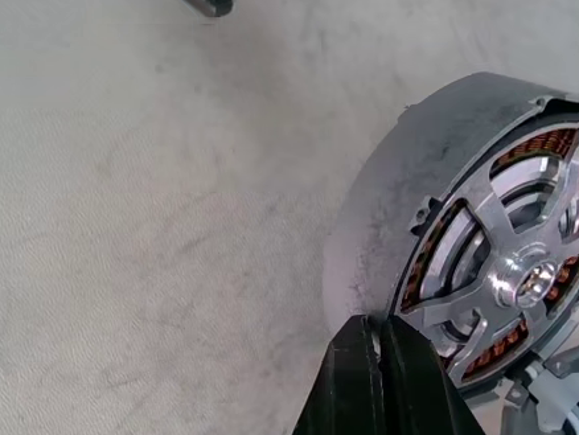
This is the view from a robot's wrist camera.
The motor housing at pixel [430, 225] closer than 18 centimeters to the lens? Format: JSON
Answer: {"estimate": true}
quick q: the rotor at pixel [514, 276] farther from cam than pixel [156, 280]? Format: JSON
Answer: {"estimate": false}
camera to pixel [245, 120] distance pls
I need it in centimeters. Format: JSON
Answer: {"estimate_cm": 16.1}
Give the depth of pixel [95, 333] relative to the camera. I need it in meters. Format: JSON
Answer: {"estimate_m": 0.149}
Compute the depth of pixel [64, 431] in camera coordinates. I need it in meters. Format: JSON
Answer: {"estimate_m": 0.145}
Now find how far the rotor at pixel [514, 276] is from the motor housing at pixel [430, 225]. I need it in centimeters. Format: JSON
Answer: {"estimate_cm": 3.1}
